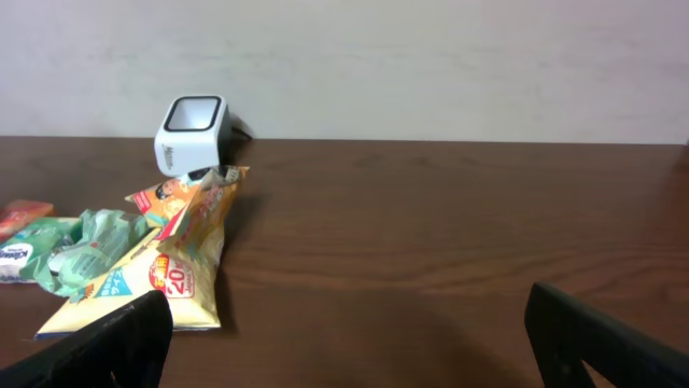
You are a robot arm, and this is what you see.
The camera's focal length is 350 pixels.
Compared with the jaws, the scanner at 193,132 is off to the left.
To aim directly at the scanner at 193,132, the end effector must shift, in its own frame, down.
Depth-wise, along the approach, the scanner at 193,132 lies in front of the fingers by 39.6 centimeters.
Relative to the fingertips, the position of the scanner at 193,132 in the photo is higher.
